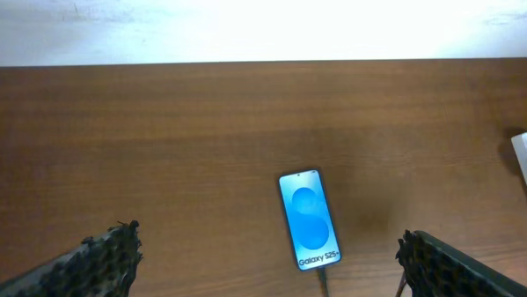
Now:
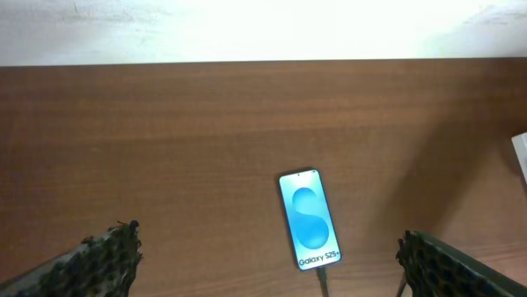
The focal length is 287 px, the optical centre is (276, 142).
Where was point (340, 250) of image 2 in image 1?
[340, 250]
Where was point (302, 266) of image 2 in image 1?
[302, 266]
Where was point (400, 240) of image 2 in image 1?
[400, 240]
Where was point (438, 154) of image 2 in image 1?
[438, 154]
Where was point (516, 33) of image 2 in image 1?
[515, 34]
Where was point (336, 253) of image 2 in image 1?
[336, 253]
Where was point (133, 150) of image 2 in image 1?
[133, 150]
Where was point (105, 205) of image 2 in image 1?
[104, 205]
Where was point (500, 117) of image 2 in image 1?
[499, 117]
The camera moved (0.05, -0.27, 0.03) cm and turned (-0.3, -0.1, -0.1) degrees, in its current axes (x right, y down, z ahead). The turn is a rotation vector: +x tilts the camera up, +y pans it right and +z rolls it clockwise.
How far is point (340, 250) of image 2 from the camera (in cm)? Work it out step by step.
In image 1: (340, 250)
Lens distortion: small
With the camera's turn undone = (340, 250) rotated by (0.3, 0.1, 0.1) degrees = (340, 248)
Parallax in y = 248 - 250 = -2 px, too small to triangulate
Depth ≈ 48.2 cm
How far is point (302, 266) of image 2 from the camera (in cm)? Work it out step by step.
In image 1: (302, 266)
Lens distortion: small
With the camera's turn undone = (302, 266) rotated by (0.3, 0.1, 0.1) degrees = (302, 264)
Parallax in y = 264 - 266 = -2 px, too small to triangulate
Depth ≈ 46.1 cm
